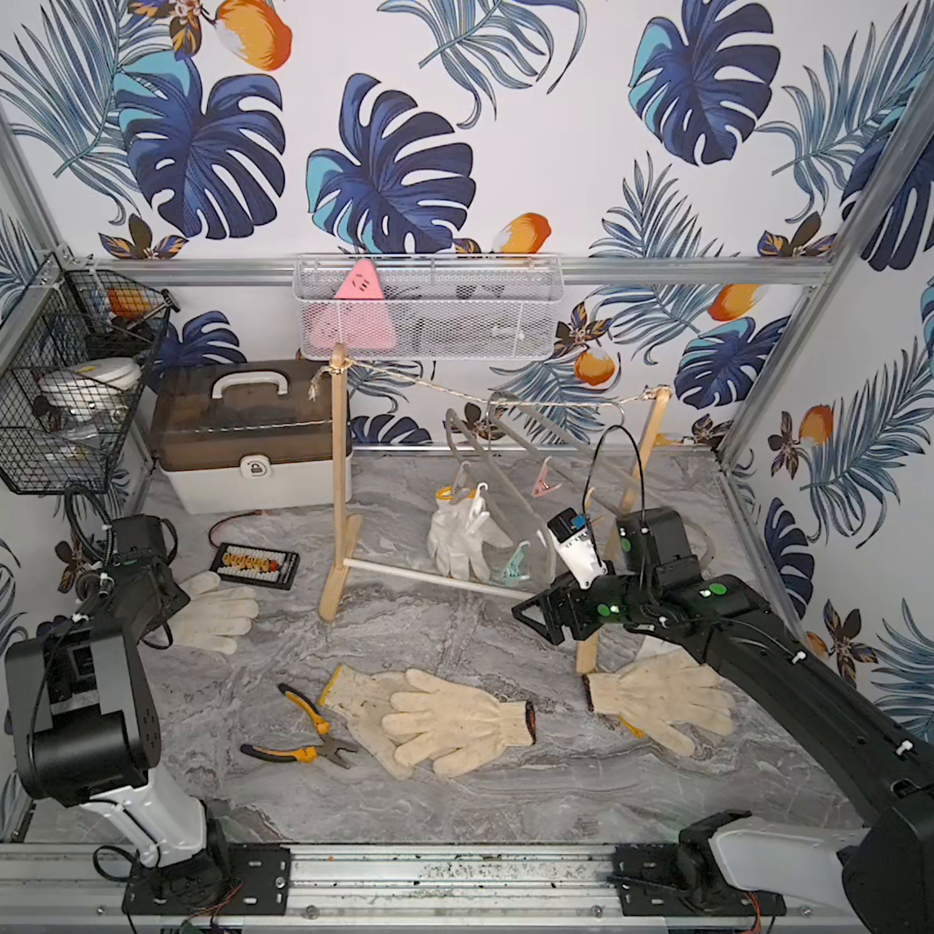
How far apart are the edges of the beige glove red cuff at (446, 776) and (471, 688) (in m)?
0.128
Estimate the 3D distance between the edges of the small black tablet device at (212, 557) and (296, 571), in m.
0.146
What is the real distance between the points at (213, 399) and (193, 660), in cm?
42.6
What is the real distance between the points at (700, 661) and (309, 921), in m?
0.551
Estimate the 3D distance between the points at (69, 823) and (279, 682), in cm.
32.0
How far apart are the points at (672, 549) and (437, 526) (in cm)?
41.8
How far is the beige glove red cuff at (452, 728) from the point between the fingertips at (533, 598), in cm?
22.8
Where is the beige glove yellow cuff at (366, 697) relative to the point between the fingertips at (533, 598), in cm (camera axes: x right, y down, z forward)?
-23.0, 15.9, 9.1
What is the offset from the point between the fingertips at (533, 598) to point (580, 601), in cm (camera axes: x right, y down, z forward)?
3.5, -1.0, -9.9
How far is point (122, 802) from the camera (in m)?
0.522
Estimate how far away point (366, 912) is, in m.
0.750
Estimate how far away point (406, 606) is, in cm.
101.3
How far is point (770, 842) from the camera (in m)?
0.581
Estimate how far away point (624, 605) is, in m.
0.682
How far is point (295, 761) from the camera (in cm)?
85.1
